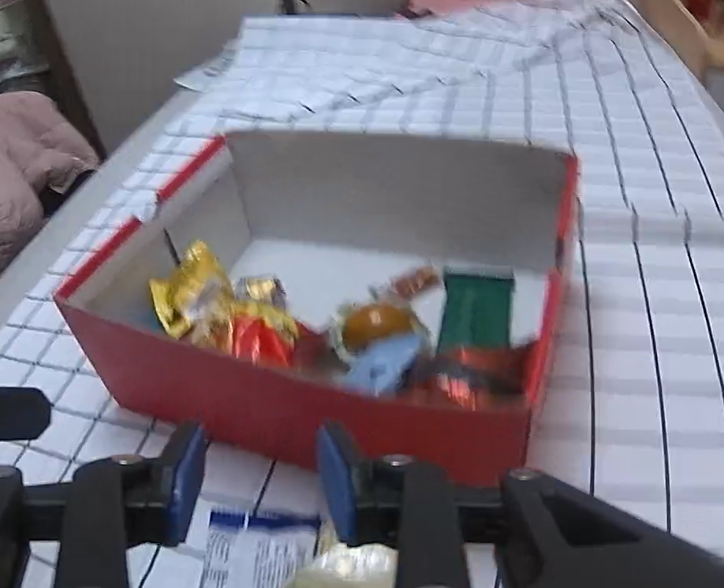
the surface at (229, 304) to the surface at (619, 540) straight line - 309 millimetres
the surface at (324, 266) to the surface at (223, 107) straight line - 408 millimetres
the surface at (106, 109) to the surface at (291, 207) straight line - 1060 millimetres
camera range to the surface at (106, 109) - 1303 millimetres
the surface at (291, 207) to the surface at (229, 304) depth separation - 131 millimetres
depth reading for the surface at (324, 266) - 487 millimetres
sensor-to-surface at (223, 107) distance - 778 millimetres
the surface at (619, 540) camera distance - 75 millimetres
